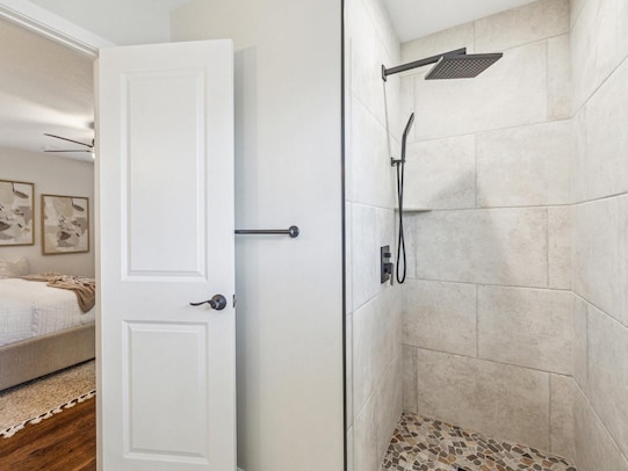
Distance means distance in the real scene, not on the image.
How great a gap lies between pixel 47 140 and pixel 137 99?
165 inches

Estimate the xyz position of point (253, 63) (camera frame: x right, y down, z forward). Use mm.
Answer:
(-277, -781, 1393)

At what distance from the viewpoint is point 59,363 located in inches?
107

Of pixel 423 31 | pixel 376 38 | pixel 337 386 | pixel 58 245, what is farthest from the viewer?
pixel 58 245

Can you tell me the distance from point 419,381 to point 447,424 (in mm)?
265

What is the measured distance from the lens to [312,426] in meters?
1.29

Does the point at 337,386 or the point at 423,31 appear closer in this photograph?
the point at 337,386

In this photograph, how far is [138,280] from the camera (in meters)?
1.36

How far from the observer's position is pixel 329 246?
4.14 ft

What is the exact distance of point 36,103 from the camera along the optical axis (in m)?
2.93

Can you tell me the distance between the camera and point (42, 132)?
151 inches

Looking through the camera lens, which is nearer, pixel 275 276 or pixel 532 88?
pixel 275 276

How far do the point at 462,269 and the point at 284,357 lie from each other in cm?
117

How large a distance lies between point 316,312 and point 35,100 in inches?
138

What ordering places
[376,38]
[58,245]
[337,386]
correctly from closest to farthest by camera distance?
[337,386], [376,38], [58,245]

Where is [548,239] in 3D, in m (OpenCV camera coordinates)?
(1.20, 0.02, 1.68)

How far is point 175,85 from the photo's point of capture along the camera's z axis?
1341mm

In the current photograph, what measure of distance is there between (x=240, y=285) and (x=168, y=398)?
0.59 metres

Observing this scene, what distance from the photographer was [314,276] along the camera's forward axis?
1.29 meters

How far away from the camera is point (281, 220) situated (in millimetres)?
1344

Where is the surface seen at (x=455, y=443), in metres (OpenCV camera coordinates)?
(0.76, 1.13, 1.75)

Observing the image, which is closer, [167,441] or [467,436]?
[167,441]

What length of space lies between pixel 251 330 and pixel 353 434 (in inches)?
23.3
